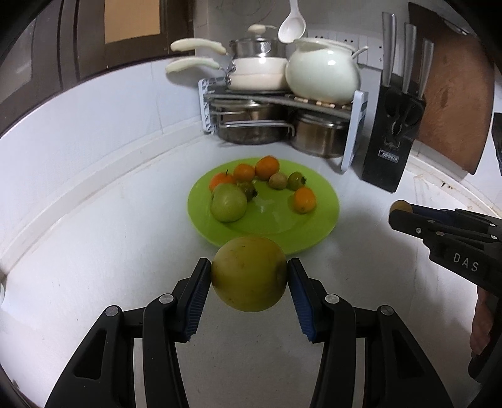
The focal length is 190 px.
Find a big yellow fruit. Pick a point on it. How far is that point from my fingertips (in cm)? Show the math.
Where the fingertips would meet: pixel (248, 263), depth: about 13.1 cm
Big yellow fruit: pixel (248, 268), depth: about 9.9 cm
Forward = object depth - fingertip depth = 9.9 - 13.1 = -3.2 cm
Right of the fingertips: about 0.0 cm
Down from the fingertips: about -0.6 cm
Total distance = sqrt(forward^2 + right^2 + down^2) = sqrt((-3.2)^2 + 0.0^2 + (-0.6)^2) = 3.3 cm
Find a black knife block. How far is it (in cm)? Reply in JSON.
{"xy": [400, 112], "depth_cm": 20.9}
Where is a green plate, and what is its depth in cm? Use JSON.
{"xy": [270, 217], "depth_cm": 26.2}
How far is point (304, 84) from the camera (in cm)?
28.6
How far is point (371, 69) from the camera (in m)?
0.313
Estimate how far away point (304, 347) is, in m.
0.140
